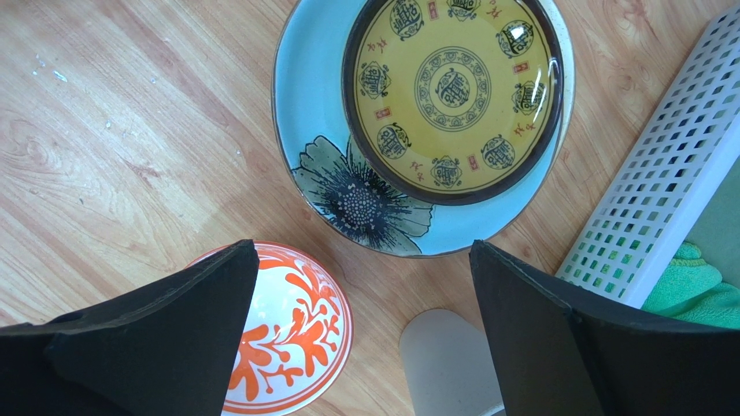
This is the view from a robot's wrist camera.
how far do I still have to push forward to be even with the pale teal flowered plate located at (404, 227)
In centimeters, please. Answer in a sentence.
Along the tool axis, the pale teal flowered plate located at (404, 227) sits beyond the tool tip by 7 centimeters.
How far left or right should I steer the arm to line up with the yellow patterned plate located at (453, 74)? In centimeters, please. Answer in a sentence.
The off-center distance of the yellow patterned plate located at (453, 74) from the gripper centerline is 6 centimeters right.
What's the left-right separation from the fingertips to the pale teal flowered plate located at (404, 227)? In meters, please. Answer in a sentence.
The left/right gap between the gripper fingers and the pale teal flowered plate located at (404, 227) measures 0.03 meters right.
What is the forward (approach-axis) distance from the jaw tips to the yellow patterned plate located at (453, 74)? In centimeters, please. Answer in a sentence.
Ignoring sideways offset, the yellow patterned plate located at (453, 74) is ahead of the fingertips along the gripper's axis by 14 centimeters.
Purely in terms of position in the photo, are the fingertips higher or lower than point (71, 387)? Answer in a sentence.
The fingertips are higher in the photo.
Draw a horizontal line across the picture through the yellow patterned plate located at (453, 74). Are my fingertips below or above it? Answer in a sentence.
The fingertips appear below the yellow patterned plate located at (453, 74) in the picture.
